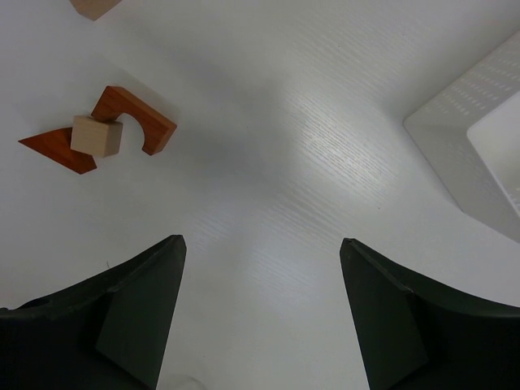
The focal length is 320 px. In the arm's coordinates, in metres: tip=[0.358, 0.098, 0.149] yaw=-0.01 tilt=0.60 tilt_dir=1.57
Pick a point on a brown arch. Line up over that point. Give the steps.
Brown arch: pixel (130, 110)
Going straight down, the gripper lands at: (263, 178)
Offset right in the picture ≈ -0.110 m
Offset up in the picture ≈ 0.064 m
Picture right, in the arm's axes = (cos(yaw), sin(yaw)) = (cos(-0.01), sin(-0.01)) = (1.000, -0.010)
Picture up, in the arm's axes = (-sin(yaw), cos(yaw)) = (0.010, 1.000)
Move = offset right × picture right + offset up × picture up = -0.110 × (1.000, -0.010) + 0.064 × (0.010, 1.000) = (-0.109, 0.065) m
Goal = tip + move = (0.358, 0.098) + (-0.109, 0.065) = (0.249, 0.163) m
Length of the move = √((-0.109)² + 0.065²) = 0.127 m
Lined up to begin with (within 0.02 m)? 0.127 ≥ 0.02, so no
